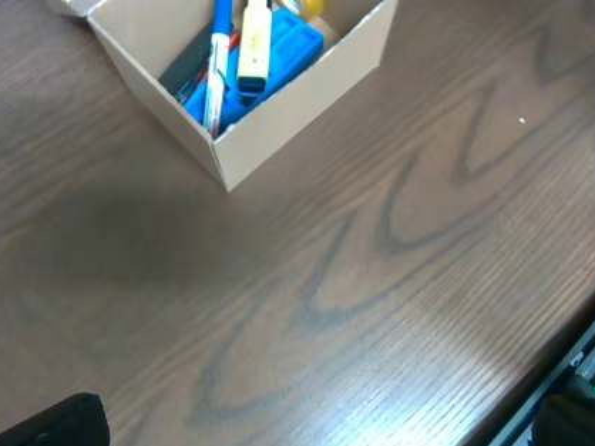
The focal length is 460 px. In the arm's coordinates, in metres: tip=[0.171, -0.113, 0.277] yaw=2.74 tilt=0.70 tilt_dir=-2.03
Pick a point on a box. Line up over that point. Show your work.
Box: at (145, 29)
Going straight down, the gripper lands at: (294, 384)
Error right in the image ≈ -0.129 m
Error up in the image ≈ 0.280 m
Image right, in the arm's axes = (cos(yaw), sin(yaw)) = (cos(2.74), sin(2.74)) = (-0.920, 0.391)
Image up, in the arm's axes = (-sin(yaw), cos(yaw)) = (-0.391, -0.920)
Move = error right × image right + error up × image up = -0.129 × (-0.920, 0.391) + 0.280 × (-0.391, -0.920) = (0.009, -0.308) m
Goal = tip + move = (0.171, -0.113) + (0.009, -0.308) = (0.180, -0.421) m
Length of the move = √(0.009² + (-0.308)²) = 0.308 m
Lined up before the move (within 0.02 m)? 0.308 ≥ 0.02, so no
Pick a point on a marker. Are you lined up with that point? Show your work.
Marker: at (221, 29)
Going straight down, the gripper lands at: (294, 384)
Error right in the image ≈ -0.069 m
Error up in the image ≈ 0.289 m
Image right, in the arm's axes = (cos(yaw), sin(yaw)) = (cos(2.74), sin(2.74)) = (-0.920, 0.391)
Image up, in the arm's axes = (-sin(yaw), cos(yaw)) = (-0.391, -0.920)
Move = error right × image right + error up × image up = -0.069 × (-0.920, 0.391) + 0.289 × (-0.391, -0.920) = (-0.050, -0.293) m
Goal = tip + move = (0.171, -0.113) + (-0.050, -0.293) = (0.121, -0.406) m
Length of the move = √((-0.050)² + (-0.293)²) = 0.297 m
Lined up (within 0.02 m)? 0.297 ≥ 0.02, so no
